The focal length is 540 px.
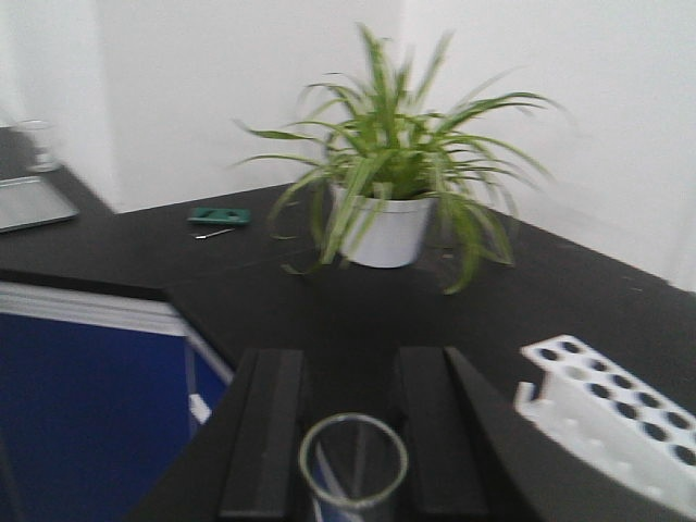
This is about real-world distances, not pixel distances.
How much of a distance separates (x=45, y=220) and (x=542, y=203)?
3.077 feet

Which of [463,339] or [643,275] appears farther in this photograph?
[643,275]

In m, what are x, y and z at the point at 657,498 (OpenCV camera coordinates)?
(0.253, 0.209, 0.445)

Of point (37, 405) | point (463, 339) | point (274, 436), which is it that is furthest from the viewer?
point (37, 405)

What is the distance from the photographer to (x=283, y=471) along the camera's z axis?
0.283 ft

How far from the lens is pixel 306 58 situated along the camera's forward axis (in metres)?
1.148

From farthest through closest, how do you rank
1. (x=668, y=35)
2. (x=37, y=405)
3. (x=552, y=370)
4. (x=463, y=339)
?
(x=37, y=405) > (x=668, y=35) > (x=463, y=339) > (x=552, y=370)

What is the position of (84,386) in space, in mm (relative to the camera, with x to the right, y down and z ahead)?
(-452, 243, 927)

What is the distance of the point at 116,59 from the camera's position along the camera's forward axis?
90.6 centimetres

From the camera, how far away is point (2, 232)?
90.3 centimetres

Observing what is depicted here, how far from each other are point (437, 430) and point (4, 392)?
1.071m

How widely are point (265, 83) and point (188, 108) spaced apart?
17.4 cm

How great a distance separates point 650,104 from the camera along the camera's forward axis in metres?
0.909

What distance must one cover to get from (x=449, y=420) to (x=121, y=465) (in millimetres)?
1085

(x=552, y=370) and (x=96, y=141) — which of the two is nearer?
(x=552, y=370)

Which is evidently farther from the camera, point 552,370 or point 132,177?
point 132,177

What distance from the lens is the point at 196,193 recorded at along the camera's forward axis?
1.099 meters

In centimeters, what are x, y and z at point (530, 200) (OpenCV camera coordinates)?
(37.6, -9.1, 112.1)

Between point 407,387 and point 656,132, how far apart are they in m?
0.971

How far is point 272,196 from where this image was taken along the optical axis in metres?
1.160

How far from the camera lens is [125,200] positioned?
1009 millimetres

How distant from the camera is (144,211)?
1.029 metres

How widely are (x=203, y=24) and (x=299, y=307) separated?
56.4 centimetres
